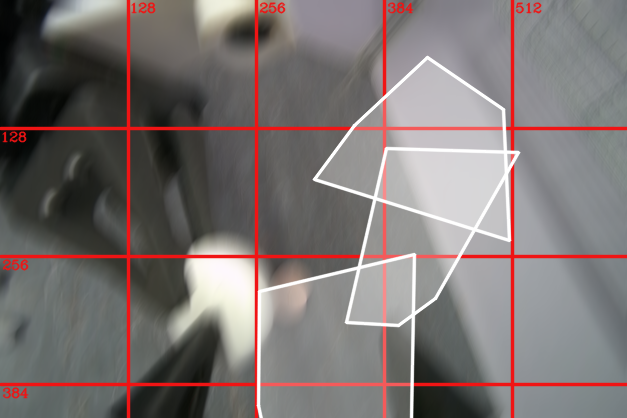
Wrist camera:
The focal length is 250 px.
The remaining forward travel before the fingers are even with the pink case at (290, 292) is 14 centimeters.
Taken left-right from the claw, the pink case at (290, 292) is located 1 centimeter to the left.
